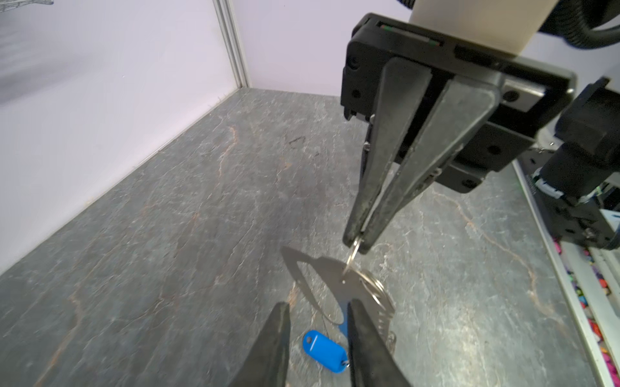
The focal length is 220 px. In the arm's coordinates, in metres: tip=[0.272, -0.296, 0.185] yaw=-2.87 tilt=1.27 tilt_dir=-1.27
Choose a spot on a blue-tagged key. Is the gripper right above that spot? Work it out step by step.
Blue-tagged key: pixel (323, 350)
Where the gripper would land: (330, 380)
Gap right in the picture ≈ -0.005 m
Gap up in the picture ≈ 0.022 m
Picture right, in the arm's axes = (cos(yaw), sin(yaw)) = (cos(-2.87), sin(-2.87)) = (-0.963, -0.268)
Picture up, in the arm's axes = (-sin(yaw), cos(yaw)) = (0.268, -0.963)
Move = gap right · picture right + gap up · picture up = -0.005 · (-0.963, -0.268) + 0.022 · (0.268, -0.963) = (0.011, -0.020) m
Goal = tip + move = (0.272, -0.296) + (0.011, -0.020) = (0.283, -0.316) m
Distance to move = √(0.011² + (-0.020)²) = 0.023 m
Lined up (within 0.02 m)? 0.023 ≥ 0.02, so no
